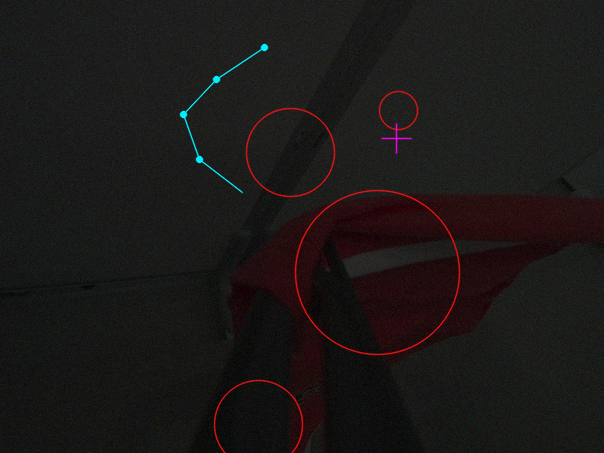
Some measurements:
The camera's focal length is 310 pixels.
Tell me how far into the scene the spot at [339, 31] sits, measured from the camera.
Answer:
roughly 12.8 inches
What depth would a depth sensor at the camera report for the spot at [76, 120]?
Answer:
roughly 12.8 inches
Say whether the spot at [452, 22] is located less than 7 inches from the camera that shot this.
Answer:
no
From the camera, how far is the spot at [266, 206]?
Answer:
roughly 21.4 inches
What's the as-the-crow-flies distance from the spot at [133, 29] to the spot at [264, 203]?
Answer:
roughly 12.4 inches
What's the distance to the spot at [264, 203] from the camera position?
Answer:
roughly 21.1 inches
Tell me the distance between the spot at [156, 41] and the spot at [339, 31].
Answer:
roughly 7.4 inches
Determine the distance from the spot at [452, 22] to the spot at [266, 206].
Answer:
roughly 14.6 inches
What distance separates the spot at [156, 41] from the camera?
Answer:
roughly 11.3 inches
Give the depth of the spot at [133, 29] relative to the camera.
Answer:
roughly 10.7 inches
